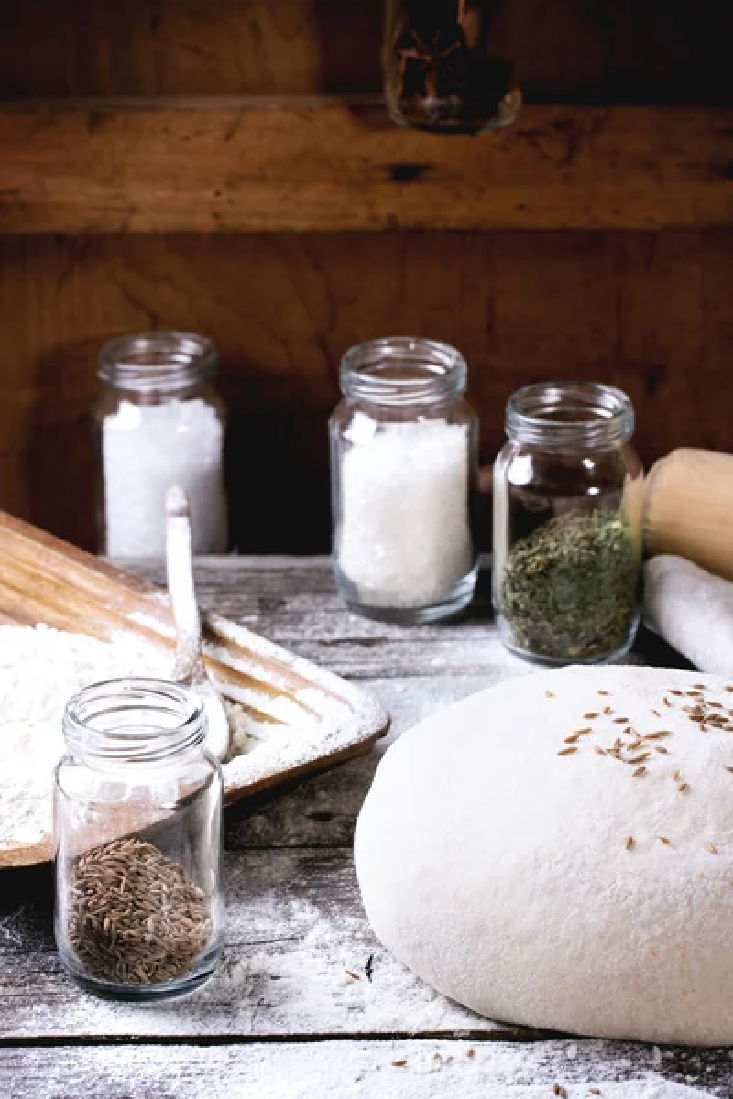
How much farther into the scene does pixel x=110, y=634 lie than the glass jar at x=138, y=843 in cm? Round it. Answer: 19 centimeters
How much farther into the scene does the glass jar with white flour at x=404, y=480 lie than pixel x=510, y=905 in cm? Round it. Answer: 22 centimeters
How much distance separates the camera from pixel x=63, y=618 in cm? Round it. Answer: 100 centimeters
